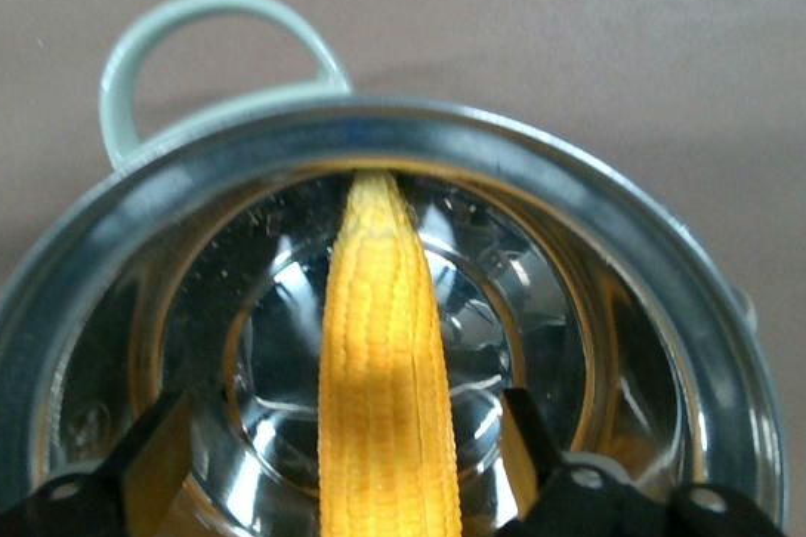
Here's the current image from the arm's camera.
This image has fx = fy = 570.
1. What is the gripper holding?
Nothing; its jaws are open around the corn
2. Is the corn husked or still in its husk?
Husked, with kernels exposed
3. From the wrist camera, does the corn @ (385, 354) show up left or right of the gripper?
right
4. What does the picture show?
A gripper's open jaws reach over a shiny metal pot with a pale green handle, with a yellow ear of corn between them.
5. how far ahead of the gripper tips is the corn @ (385, 354) along its axis
13 millimetres
